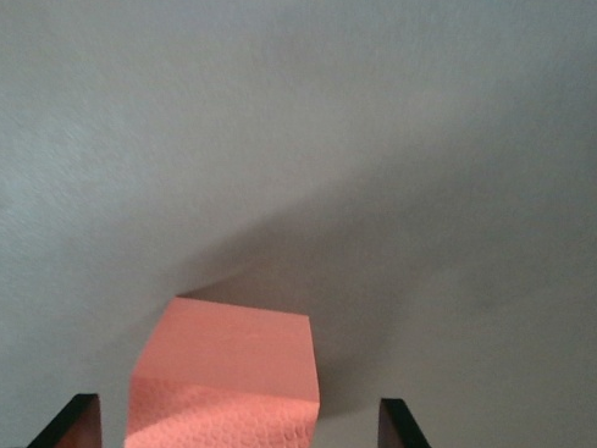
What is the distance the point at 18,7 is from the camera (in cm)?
16.8

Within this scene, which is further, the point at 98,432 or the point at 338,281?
the point at 338,281

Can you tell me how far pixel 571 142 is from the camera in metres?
0.19

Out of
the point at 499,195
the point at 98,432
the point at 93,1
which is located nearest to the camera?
the point at 98,432

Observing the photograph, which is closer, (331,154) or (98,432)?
(98,432)

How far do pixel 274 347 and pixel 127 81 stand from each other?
114 mm

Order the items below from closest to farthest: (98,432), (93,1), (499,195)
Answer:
(98,432), (93,1), (499,195)

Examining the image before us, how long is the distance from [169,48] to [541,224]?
0.532ft

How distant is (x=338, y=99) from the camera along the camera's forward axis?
0.18 m

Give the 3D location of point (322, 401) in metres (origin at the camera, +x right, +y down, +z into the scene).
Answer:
(0.011, 0.082, 0.216)

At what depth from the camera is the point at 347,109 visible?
0.599ft

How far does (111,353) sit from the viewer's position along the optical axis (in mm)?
205

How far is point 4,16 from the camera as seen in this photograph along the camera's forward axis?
168 mm

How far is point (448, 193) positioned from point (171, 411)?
0.432 ft

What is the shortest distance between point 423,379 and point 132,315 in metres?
0.13

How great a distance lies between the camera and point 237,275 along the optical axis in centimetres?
19.8

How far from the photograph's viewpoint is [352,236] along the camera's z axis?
0.20 metres

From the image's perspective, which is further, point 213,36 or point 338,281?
point 338,281

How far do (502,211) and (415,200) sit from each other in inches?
1.41

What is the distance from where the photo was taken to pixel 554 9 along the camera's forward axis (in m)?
0.18

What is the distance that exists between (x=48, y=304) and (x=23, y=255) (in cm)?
2.4

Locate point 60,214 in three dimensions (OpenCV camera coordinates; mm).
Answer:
(-97, -4, 187)

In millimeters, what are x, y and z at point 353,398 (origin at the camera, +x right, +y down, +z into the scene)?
(25, 80, 216)
